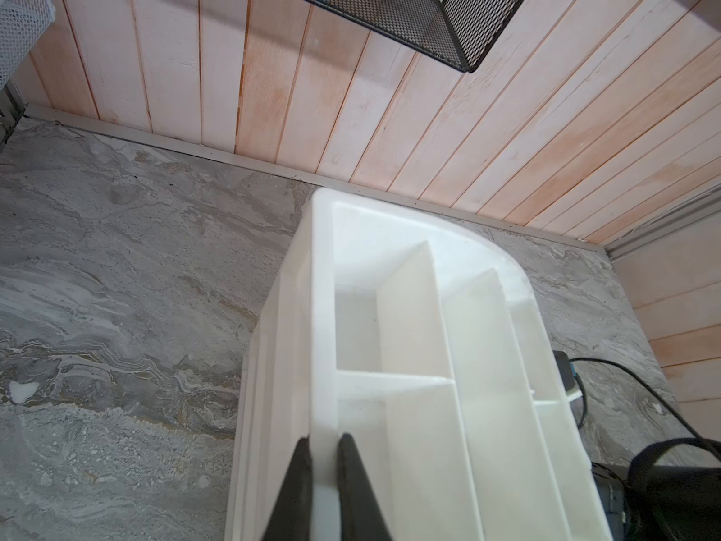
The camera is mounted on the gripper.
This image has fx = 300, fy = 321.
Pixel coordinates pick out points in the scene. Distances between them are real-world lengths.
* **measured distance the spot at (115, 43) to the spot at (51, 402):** 0.371 meters
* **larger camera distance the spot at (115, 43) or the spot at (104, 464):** The spot at (115, 43)
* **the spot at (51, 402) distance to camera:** 0.239 meters
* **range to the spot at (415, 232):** 0.164 meters
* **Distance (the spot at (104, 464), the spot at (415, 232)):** 0.318 meters
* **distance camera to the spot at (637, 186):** 0.645 meters
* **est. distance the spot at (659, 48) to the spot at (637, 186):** 0.282 meters
